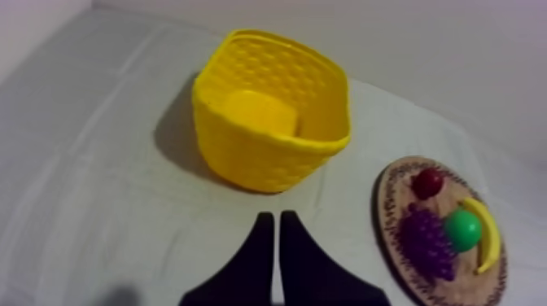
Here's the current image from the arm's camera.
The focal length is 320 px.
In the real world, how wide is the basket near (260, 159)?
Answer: 183 mm
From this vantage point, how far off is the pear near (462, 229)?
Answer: 420 mm
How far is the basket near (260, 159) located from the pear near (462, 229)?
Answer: 339 mm
